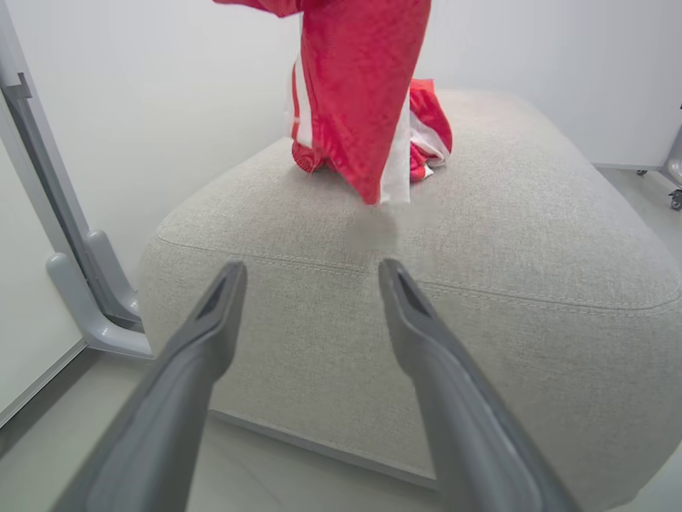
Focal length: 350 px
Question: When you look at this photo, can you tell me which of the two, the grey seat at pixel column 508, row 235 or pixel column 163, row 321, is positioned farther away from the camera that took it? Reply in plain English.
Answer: I think pixel column 163, row 321.

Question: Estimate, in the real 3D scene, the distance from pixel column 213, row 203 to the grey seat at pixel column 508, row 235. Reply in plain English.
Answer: Somewhere around 12.0 inches.

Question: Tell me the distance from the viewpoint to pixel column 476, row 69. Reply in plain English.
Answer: That's 42.3 inches.

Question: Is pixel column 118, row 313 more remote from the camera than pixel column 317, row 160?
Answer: yes

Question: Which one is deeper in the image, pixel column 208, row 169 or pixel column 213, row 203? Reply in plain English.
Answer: Pixel column 208, row 169, I'd say.

